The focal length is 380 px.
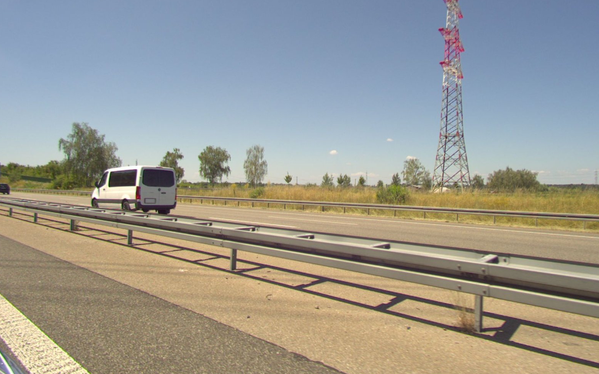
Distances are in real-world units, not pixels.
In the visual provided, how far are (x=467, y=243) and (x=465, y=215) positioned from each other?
13714mm

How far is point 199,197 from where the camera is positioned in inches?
636

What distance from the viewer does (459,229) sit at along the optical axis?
16.7 metres

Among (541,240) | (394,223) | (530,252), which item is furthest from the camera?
(394,223)

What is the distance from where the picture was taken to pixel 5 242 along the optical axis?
9.53m

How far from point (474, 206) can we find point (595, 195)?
638 centimetres

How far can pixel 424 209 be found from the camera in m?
22.8

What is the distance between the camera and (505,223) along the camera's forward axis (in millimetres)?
21478

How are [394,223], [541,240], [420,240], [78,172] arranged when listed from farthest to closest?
1. [78,172]
2. [394,223]
3. [541,240]
4. [420,240]

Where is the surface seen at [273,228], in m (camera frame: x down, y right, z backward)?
(1.51, -0.95, -14.42)

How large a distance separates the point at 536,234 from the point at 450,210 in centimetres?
656

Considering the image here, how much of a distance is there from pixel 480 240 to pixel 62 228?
44.6 feet

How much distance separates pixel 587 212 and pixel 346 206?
13718 mm

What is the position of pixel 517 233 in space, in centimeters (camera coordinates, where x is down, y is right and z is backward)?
(183, 871, -1513)

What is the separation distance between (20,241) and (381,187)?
2321 cm

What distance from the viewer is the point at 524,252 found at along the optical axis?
31.6 feet

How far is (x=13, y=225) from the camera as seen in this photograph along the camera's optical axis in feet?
44.6

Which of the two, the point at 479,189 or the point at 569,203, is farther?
the point at 479,189

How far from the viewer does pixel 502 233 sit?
15.0 m

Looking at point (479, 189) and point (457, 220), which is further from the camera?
point (479, 189)

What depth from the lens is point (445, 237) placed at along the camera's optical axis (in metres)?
12.8

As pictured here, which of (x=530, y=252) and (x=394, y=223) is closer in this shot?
(x=530, y=252)

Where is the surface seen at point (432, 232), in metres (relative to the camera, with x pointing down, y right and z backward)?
(1.71, 5.17, -14.76)
